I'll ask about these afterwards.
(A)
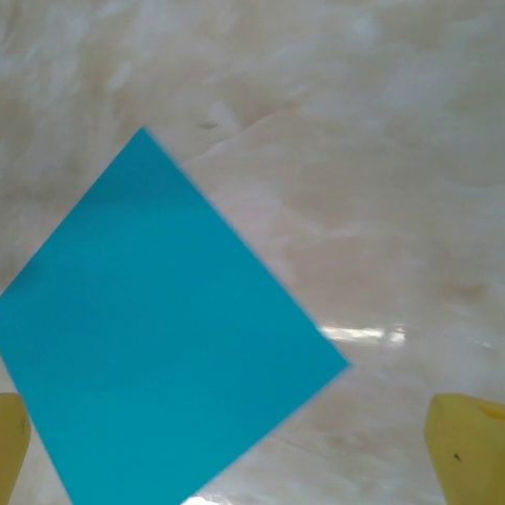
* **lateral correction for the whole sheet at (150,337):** left
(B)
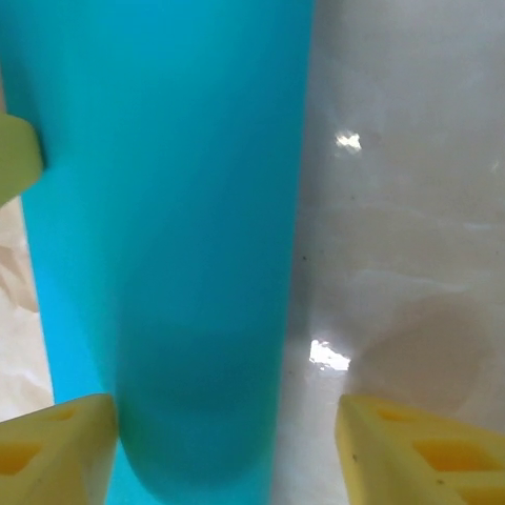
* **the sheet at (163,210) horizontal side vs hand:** left
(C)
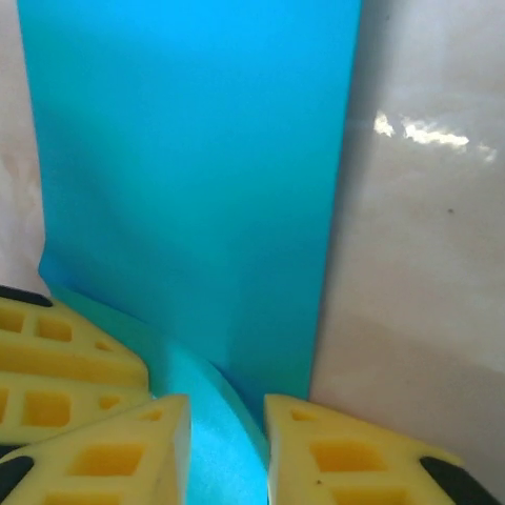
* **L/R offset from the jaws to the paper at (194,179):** left by 0.7cm
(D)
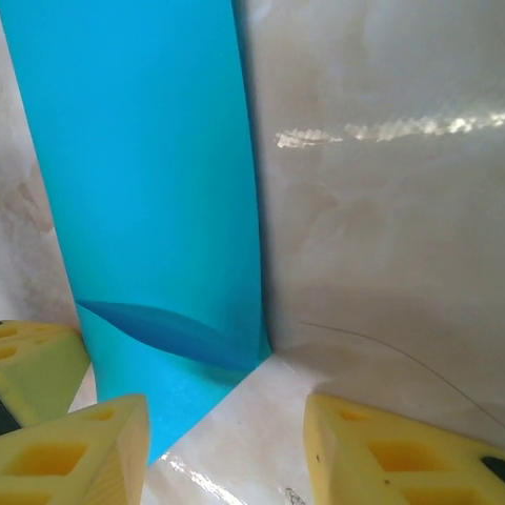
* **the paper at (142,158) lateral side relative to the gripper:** left
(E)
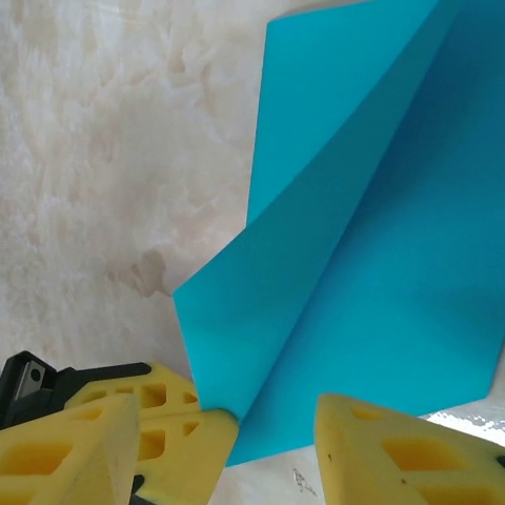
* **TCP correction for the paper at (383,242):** right by 4.6cm; up by 2.3cm
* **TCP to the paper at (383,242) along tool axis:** 4.2cm
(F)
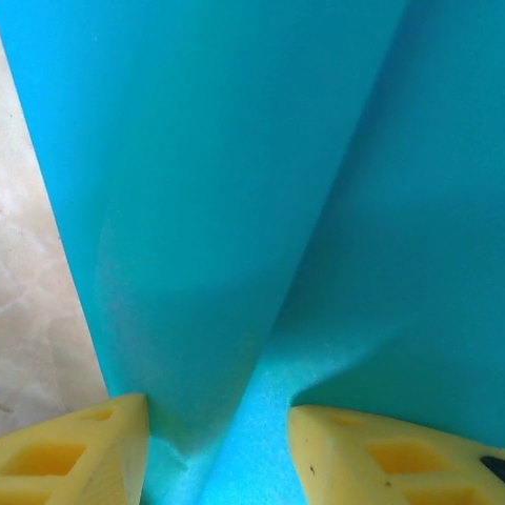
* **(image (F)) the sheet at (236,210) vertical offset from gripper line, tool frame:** up by 4.9cm
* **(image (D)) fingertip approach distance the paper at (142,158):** 3.3cm
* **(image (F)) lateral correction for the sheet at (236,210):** right by 0.1cm
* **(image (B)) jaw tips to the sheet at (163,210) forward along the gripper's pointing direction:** 1.4cm
